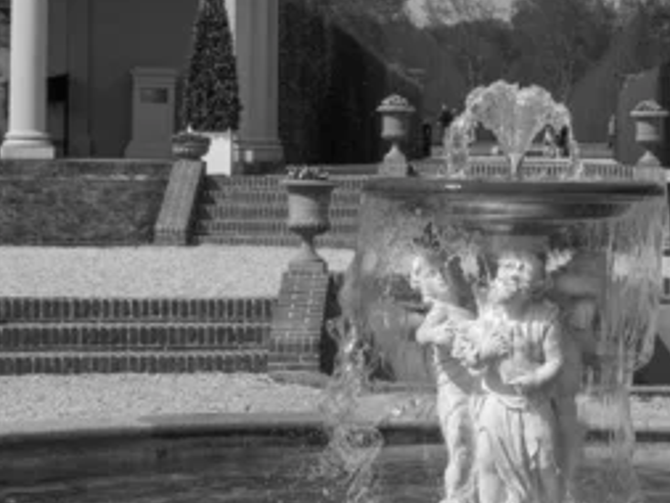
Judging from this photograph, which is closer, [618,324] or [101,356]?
[618,324]

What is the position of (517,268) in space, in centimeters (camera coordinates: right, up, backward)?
(80, -8, -872)

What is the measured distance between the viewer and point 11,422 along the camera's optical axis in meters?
12.4

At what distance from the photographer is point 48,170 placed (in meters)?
26.5

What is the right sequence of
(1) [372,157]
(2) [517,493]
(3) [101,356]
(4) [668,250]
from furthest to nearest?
(1) [372,157]
(4) [668,250]
(3) [101,356]
(2) [517,493]

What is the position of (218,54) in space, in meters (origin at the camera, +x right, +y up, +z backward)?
(-1.60, 2.71, -27.53)

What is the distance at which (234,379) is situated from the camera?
15752 millimetres

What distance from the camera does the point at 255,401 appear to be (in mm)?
14649

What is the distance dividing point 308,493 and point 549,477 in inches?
103

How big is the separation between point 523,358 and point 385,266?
1.13 metres

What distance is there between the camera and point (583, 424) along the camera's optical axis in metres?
9.42

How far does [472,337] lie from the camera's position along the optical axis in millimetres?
8727

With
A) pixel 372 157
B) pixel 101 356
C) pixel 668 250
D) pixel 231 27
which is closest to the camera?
pixel 101 356

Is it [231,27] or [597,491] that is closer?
[597,491]

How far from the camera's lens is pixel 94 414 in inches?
547

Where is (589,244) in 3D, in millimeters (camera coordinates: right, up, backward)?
(1148, 29, -8975)

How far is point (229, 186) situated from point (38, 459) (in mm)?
13498

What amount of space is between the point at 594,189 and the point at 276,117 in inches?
1025

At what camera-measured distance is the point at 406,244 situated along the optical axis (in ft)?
30.8

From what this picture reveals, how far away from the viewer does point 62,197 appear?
2457 centimetres

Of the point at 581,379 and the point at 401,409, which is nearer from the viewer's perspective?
the point at 581,379

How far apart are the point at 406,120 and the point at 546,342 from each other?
1907cm

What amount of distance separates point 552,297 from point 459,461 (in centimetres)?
85
